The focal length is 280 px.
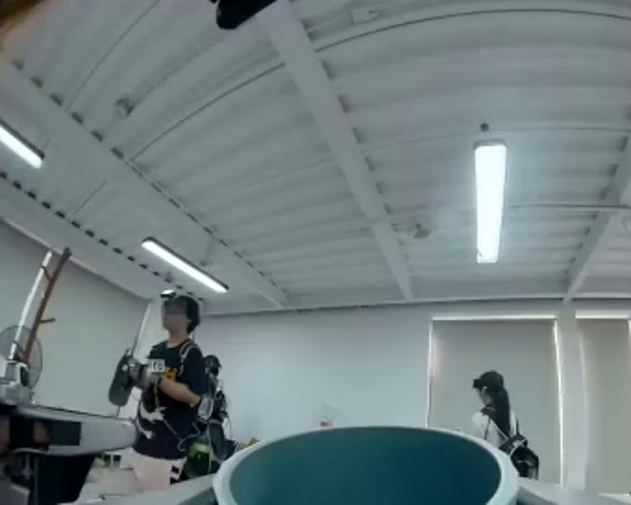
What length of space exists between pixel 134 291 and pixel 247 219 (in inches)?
128.06

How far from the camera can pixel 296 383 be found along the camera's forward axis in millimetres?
4202

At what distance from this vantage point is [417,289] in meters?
3.901

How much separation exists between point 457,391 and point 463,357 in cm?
49.8

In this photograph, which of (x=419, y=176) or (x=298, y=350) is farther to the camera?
(x=298, y=350)

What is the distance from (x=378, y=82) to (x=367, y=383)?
3615mm

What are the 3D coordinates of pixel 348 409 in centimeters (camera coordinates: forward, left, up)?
(360.0, -44.0, -226.9)

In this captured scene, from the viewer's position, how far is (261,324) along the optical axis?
523.4 centimetres

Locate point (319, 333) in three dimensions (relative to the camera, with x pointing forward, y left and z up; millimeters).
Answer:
(4548, -42, -1345)

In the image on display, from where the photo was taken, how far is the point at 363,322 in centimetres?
429.6

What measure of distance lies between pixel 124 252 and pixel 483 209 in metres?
5.404

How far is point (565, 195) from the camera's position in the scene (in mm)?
2062

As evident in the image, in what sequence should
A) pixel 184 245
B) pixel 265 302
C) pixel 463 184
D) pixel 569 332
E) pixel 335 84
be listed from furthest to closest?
1. pixel 265 302
2. pixel 184 245
3. pixel 569 332
4. pixel 463 184
5. pixel 335 84

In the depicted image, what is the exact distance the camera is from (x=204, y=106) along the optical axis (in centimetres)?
229.8

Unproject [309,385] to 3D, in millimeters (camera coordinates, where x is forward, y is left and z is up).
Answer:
(4088, 136, -2080)

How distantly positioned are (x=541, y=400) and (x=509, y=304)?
4.794 feet

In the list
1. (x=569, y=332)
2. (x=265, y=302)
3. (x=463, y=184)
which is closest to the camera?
(x=463, y=184)

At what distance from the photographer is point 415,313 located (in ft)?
13.127

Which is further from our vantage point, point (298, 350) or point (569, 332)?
point (298, 350)

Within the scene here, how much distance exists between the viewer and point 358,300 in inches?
168.39

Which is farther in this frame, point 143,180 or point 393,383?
point 393,383

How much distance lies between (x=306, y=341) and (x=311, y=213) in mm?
2367

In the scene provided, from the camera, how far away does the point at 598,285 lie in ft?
8.606
